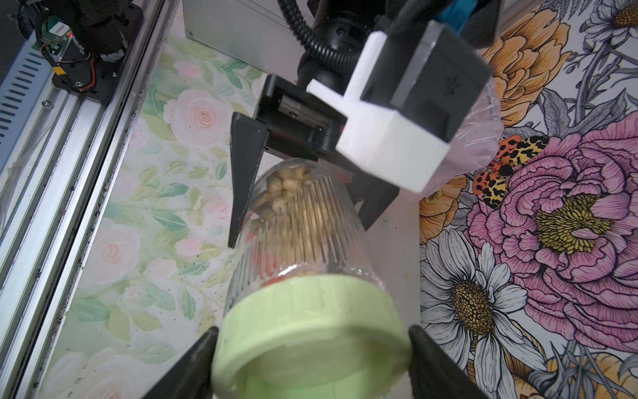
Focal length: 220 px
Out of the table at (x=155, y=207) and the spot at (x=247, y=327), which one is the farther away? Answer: The table at (x=155, y=207), it's more distant.
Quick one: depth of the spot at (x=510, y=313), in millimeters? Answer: Depth: 432 mm.
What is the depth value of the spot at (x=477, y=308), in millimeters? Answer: It's roughly 484 mm from the lens.
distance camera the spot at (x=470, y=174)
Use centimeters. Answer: Close to 54.7 cm.
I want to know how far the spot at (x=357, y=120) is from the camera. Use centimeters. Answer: Close to 7.9 cm.
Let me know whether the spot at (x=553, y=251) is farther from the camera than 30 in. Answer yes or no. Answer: No
